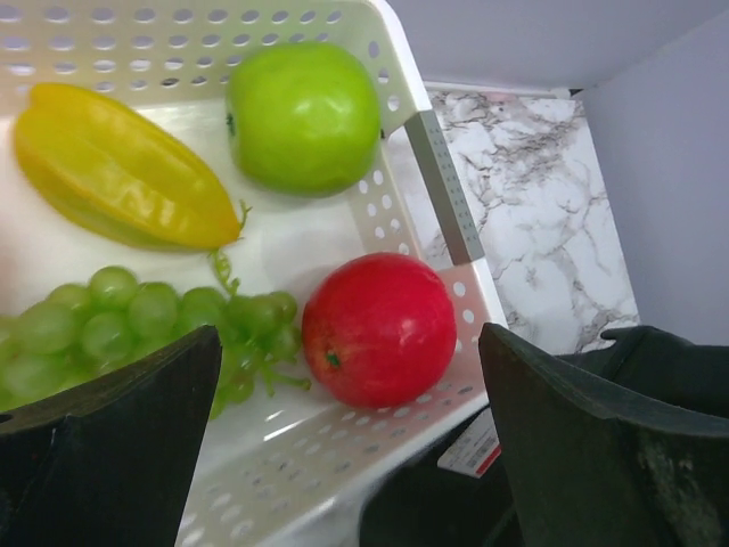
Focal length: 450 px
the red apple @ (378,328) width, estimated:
0.075 m
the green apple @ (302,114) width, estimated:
0.075 m
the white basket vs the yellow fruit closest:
the yellow fruit
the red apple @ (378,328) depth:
0.202 m
